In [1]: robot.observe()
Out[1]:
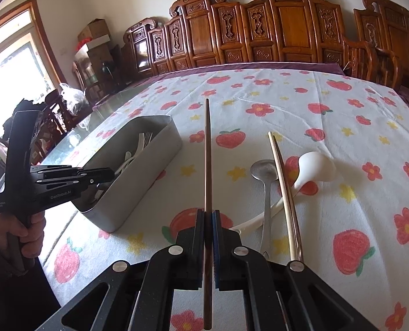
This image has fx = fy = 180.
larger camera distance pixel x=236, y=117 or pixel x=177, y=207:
pixel x=236, y=117
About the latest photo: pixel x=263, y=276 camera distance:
2.4 inches
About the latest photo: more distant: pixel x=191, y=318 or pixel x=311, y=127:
pixel x=311, y=127
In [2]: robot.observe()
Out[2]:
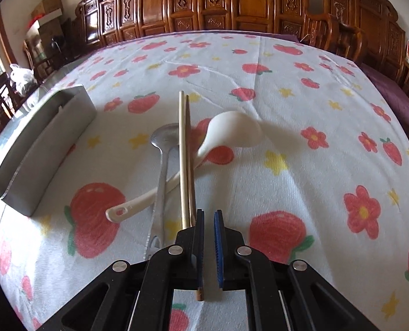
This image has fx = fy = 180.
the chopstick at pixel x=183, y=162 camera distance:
6.0 inches
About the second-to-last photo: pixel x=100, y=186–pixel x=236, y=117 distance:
11.5 inches
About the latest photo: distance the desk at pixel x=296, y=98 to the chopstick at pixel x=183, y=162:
7.4 inches
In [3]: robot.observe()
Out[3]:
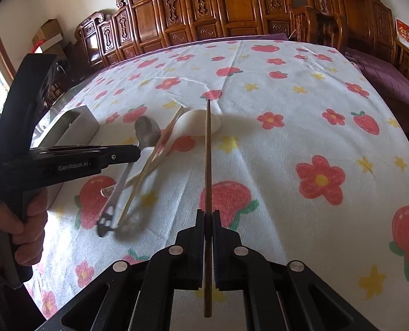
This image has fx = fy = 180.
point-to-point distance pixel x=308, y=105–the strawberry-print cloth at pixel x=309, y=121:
1.5 inches
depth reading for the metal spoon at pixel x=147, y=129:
8.3 inches
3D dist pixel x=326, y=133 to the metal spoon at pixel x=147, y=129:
8.7 inches
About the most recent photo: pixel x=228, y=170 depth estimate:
7.1 inches
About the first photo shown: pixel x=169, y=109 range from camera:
18.1 inches
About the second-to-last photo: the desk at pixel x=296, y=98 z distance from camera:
8.6 inches
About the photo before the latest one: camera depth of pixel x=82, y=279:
4.2 inches
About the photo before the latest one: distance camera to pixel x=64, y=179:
6.9 inches
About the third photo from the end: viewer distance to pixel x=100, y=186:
11.4 inches
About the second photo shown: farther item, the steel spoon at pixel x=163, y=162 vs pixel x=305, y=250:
the steel spoon at pixel x=163, y=162
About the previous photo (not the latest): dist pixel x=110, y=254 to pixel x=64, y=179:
4.9 inches
